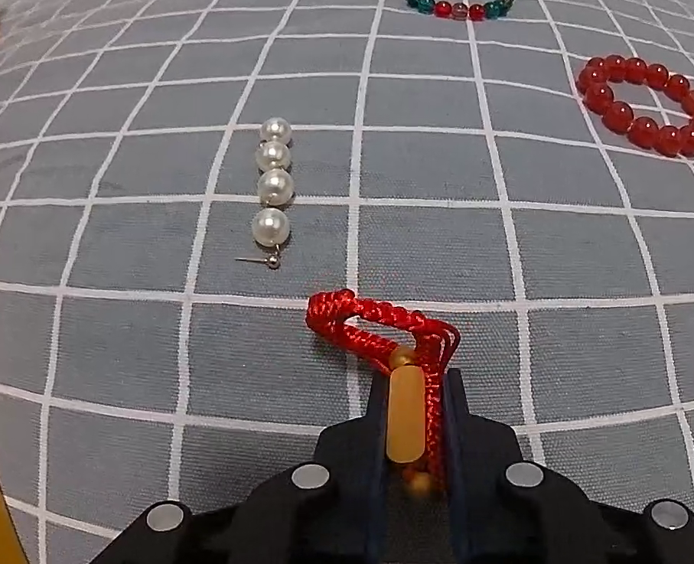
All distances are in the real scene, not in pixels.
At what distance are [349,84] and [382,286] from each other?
0.10m

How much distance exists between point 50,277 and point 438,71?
0.592ft

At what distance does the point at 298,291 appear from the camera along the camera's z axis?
0.14m

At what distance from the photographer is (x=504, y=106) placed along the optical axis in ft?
0.59

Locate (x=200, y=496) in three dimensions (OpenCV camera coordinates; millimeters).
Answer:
(-41, 57, 114)

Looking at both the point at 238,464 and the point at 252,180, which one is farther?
the point at 252,180

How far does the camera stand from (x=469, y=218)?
0.15 meters

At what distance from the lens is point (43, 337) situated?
136mm

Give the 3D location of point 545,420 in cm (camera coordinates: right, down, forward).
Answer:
(5.4, 3.9, 11.7)

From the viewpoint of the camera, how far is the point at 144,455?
11.9 cm

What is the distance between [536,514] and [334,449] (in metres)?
0.04

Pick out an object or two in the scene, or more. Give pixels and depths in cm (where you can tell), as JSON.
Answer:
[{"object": "grey checked bedsheet", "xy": [418, 156], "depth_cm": 16.4}, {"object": "red bead bracelet", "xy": [647, 102]}, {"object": "amber bead", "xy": [407, 417], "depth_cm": 9.8}, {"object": "pearl earring", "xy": [272, 187], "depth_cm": 15.0}]

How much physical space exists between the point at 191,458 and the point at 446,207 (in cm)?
11.1

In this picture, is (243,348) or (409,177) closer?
(243,348)

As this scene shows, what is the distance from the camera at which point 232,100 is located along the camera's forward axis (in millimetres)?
186

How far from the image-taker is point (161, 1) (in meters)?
0.25

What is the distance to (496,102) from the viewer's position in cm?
18.1
